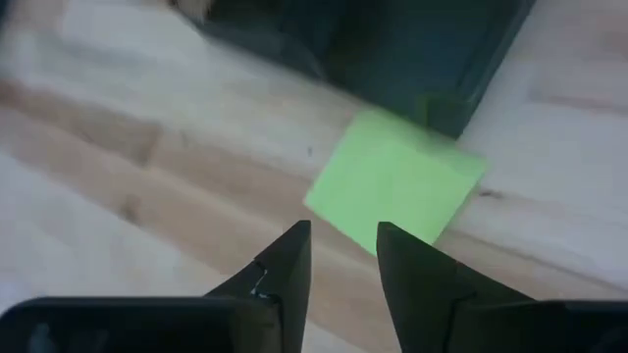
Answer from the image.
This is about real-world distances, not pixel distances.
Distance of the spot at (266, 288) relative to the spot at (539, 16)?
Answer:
About 0.198 meters, straight-line.
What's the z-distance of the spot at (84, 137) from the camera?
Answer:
The depth is 0.281 meters.
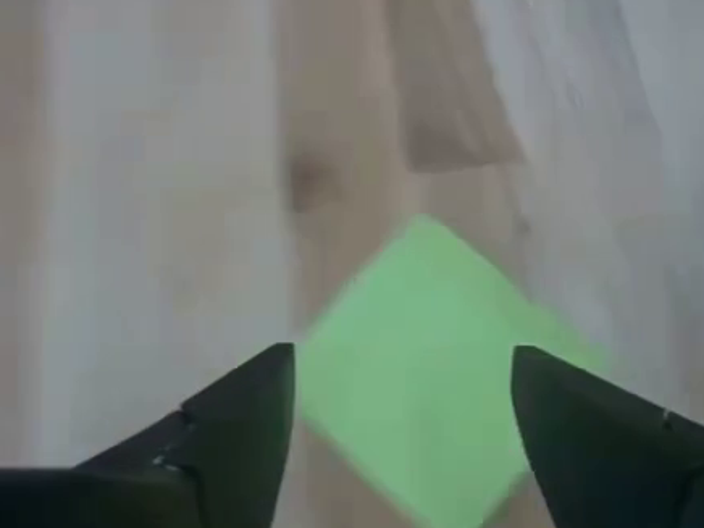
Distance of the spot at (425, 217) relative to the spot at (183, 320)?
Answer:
About 0.086 meters, straight-line.
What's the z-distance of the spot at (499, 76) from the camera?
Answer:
The depth is 0.187 meters.
